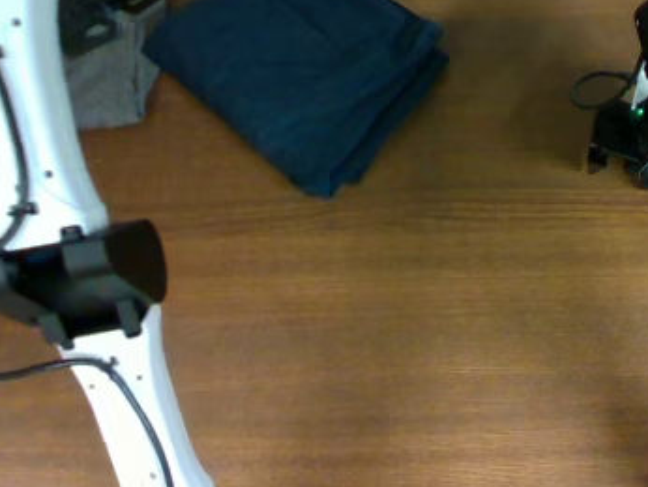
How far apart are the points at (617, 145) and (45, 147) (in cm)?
53.8
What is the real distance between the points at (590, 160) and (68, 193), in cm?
52.1
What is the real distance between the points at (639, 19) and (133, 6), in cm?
46.3
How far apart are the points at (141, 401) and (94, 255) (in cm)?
15.3
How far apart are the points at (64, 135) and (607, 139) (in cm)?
51.8
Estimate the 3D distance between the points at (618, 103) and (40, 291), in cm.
56.7
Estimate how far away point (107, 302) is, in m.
0.590
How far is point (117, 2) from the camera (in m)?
0.679
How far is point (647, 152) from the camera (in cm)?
85.2
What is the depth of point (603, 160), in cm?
88.4
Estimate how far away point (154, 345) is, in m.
0.632
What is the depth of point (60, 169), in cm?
52.4
